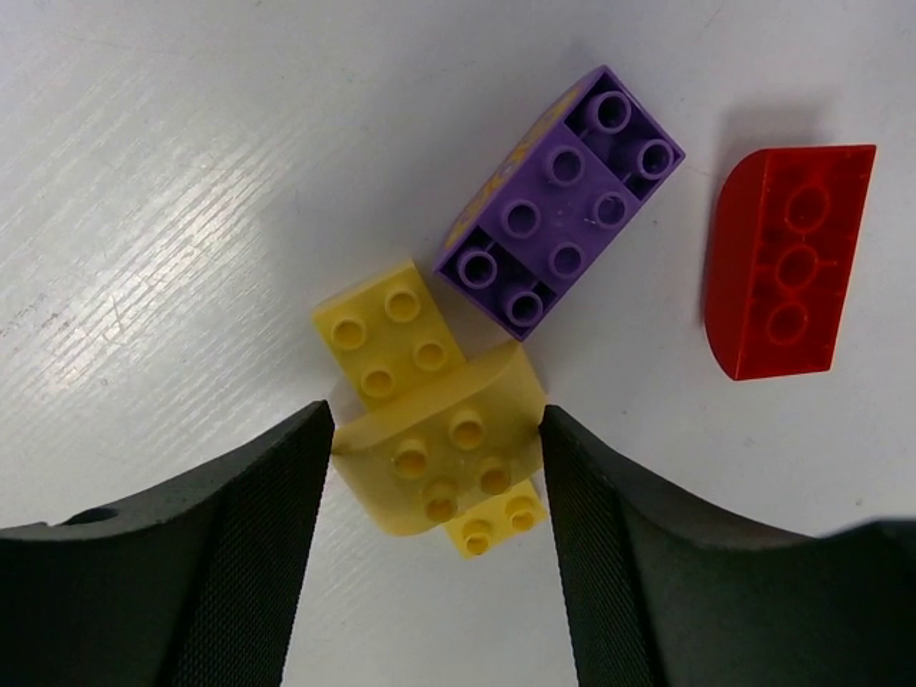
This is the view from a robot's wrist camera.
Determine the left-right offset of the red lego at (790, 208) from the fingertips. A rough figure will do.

4 inches right

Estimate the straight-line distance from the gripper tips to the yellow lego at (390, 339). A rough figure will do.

1 inch

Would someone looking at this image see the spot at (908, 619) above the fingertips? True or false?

false

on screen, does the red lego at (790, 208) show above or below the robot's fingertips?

above

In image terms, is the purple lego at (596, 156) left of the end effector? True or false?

false

